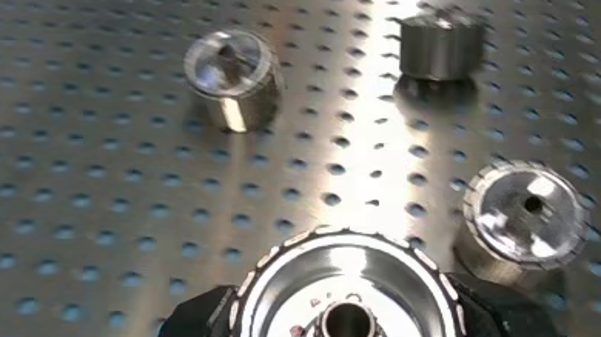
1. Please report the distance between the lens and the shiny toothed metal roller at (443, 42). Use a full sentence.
The distance between the lens and the shiny toothed metal roller at (443, 42) is 24.3 centimetres.
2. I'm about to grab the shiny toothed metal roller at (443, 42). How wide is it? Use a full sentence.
The real-world width of the shiny toothed metal roller at (443, 42) is close to 3.3 centimetres.
